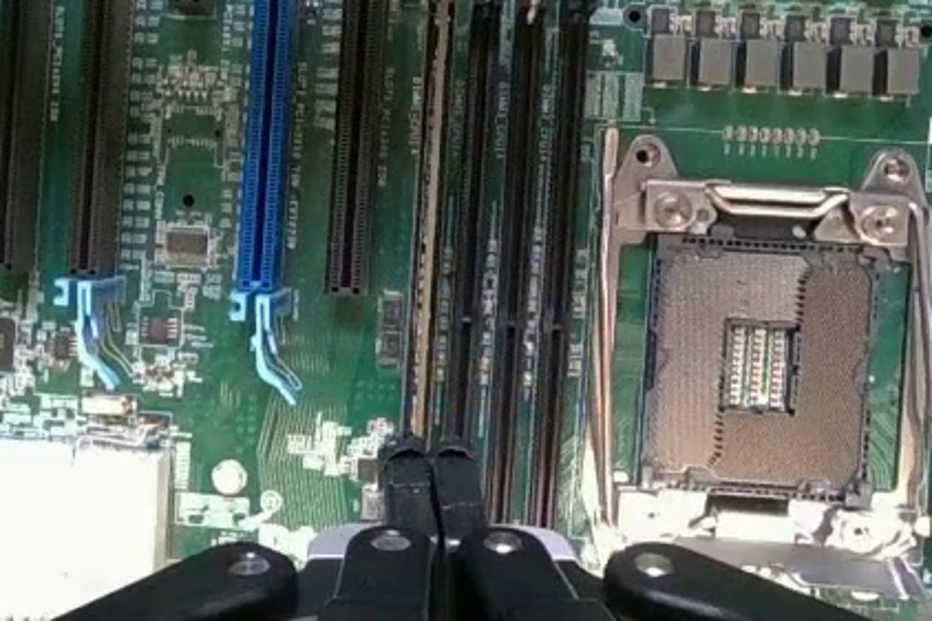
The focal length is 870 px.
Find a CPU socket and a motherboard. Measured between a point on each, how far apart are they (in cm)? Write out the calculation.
CPU socket: pixel (752, 354), depth ≈ 19.8 cm
Motherboard: pixel (184, 131), depth ≈ 20.9 cm
Gap in the image plane ≈ 14.2 cm
Depth gap = 20.9 - 19.8 = 1.1 cm
Total distance = √(gap in the image plane² + depth gap²) = √(14.2² + 1.1²) = 14.2 cm
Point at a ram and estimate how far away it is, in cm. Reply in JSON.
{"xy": [431, 197], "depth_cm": 20.3}
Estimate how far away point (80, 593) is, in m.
0.204
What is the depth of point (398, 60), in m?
0.205
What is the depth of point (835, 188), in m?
0.194
